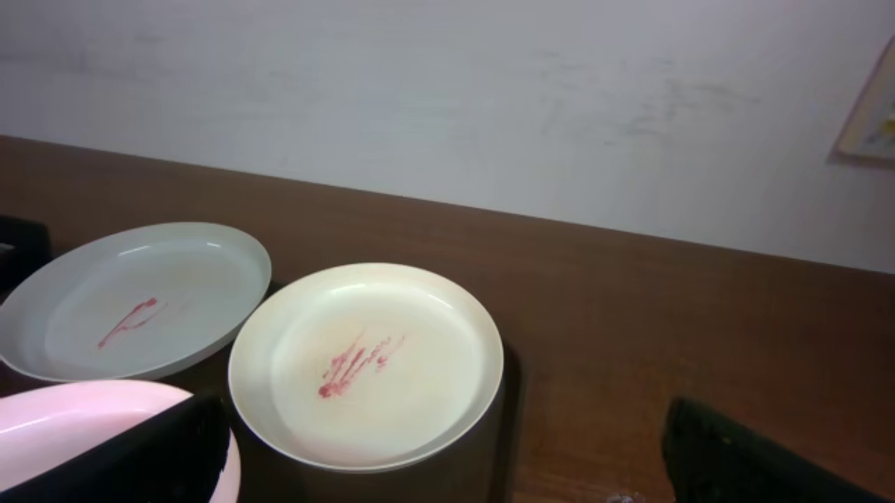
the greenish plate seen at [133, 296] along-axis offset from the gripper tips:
10 inches.
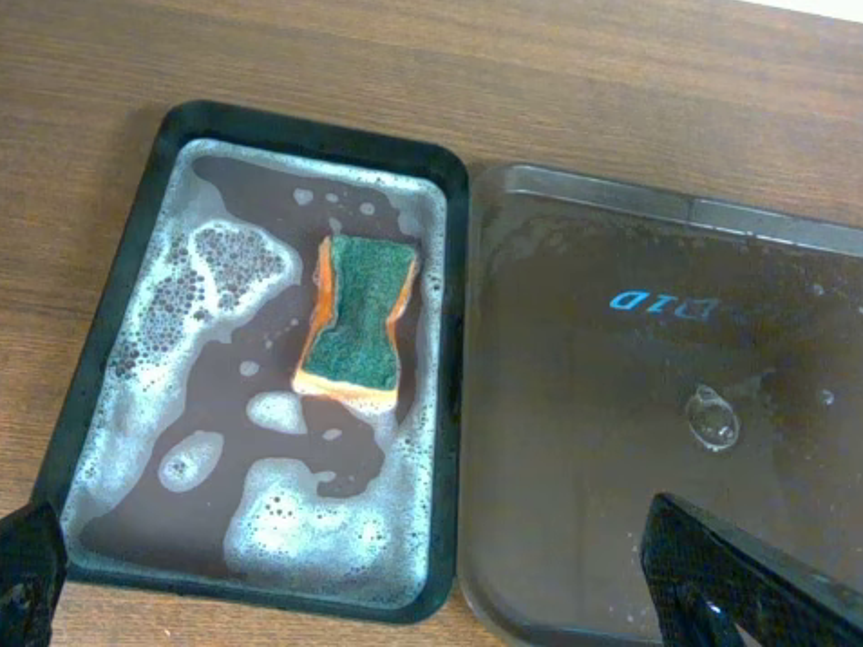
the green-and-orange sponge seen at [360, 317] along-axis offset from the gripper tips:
9 inches.
